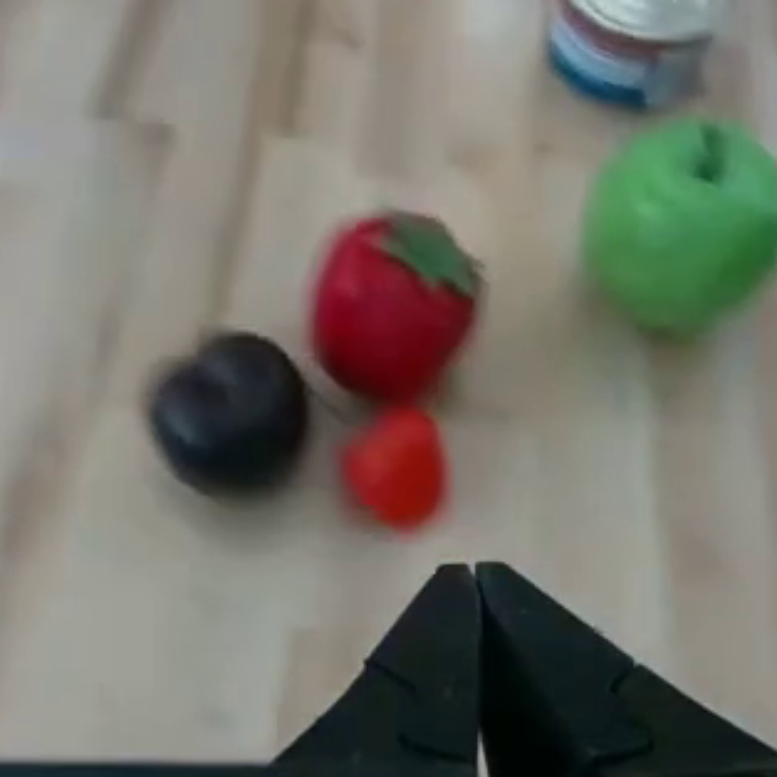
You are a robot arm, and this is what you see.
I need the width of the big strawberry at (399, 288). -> 5.7 centimeters, roughly.
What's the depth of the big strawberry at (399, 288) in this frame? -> That's 27.6 centimeters.
